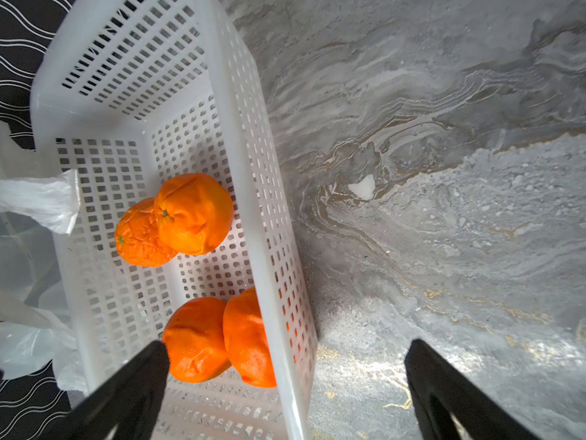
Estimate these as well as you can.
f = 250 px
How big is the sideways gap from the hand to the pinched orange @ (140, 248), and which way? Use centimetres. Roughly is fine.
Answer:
Compared with the fingertips, the pinched orange @ (140, 248) sits off to the side by 15 centimetres to the left.
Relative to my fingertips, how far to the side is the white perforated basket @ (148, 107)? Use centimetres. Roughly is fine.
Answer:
Measured left/right from the fingertips, the white perforated basket sits 17 centimetres to the left.
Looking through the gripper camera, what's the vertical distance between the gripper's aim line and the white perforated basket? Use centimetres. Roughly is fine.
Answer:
The up/down move of the end effector in its own frame that lines it up with the white perforated basket is 6 centimetres up.
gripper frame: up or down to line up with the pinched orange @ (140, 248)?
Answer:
For pointing at the pinched orange @ (140, 248), the required vertical shift in the tool frame is down.
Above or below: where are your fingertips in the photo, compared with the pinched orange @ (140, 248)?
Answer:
The fingertips appear below the pinched orange @ (140, 248) in the photo.
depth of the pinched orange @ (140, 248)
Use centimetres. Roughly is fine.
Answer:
In camera coordinates, the pinched orange @ (140, 248) has a depth of 24 centimetres.
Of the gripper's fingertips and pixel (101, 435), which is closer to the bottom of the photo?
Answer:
Pixel (101, 435) is closer to the bottom edge than the gripper's fingertips.
